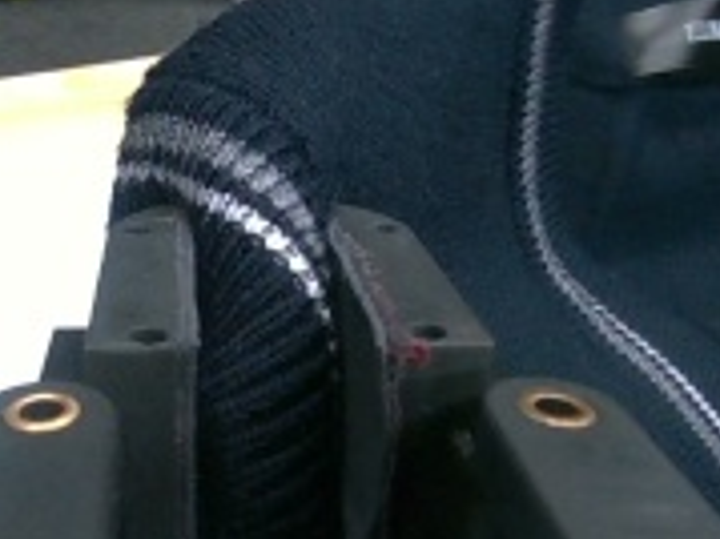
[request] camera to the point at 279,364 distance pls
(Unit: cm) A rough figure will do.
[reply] approx. 10 centimetres
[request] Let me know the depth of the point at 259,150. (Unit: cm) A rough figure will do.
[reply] approx. 12 centimetres
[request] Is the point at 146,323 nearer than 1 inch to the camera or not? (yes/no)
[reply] no
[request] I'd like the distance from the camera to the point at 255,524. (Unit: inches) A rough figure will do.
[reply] approx. 4 inches
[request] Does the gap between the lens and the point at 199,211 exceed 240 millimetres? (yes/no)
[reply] no
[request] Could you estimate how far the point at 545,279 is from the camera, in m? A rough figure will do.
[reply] approx. 0.18 metres
